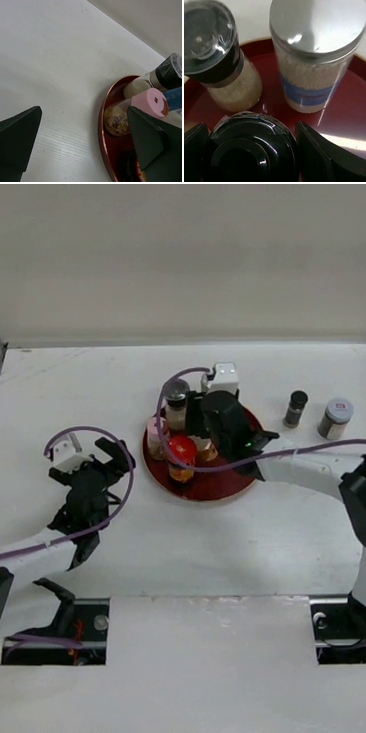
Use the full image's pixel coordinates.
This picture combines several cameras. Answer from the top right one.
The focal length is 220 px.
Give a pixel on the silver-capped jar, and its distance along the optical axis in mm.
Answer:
(319,10), 134 mm

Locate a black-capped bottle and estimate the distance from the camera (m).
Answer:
(249, 168), 0.101 m

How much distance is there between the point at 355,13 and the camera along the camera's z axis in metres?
0.13

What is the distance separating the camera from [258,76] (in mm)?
262

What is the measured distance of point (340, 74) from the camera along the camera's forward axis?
0.17 meters

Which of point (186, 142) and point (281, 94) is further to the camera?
point (281, 94)

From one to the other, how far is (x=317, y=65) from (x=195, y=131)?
8.2cm

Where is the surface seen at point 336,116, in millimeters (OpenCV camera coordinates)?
(70, 30, 264)

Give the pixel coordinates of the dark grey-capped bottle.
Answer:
(198, 34)

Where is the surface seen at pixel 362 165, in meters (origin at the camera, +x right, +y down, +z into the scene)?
(0.030, 0.025, 0.077)

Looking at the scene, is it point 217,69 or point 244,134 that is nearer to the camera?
point 244,134

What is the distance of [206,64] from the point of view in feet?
0.50

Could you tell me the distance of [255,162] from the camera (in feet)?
0.33

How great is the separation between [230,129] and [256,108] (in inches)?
6.28

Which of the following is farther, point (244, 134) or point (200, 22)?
point (200, 22)

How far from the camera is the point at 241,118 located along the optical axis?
121mm

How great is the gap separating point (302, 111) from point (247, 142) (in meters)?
0.16

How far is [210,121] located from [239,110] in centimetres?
4.2

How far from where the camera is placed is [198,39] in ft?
0.51

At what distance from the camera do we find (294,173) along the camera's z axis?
115 millimetres
